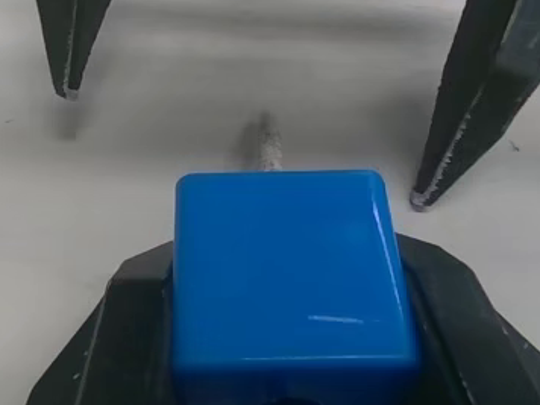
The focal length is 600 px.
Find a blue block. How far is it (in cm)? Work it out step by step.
Location: (291, 293)
Endpoints: (173, 310), (410, 310)
Apparent size = 410 − 173 = 237 px
Actual size ≈ 2.8 cm
Depth = focal length × actual size ÷ apparent size = 600 × 2.8 ÷ 237 = 7.1 cm
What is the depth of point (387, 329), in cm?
6.8
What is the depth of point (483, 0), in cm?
10.6
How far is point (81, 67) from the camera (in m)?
0.116
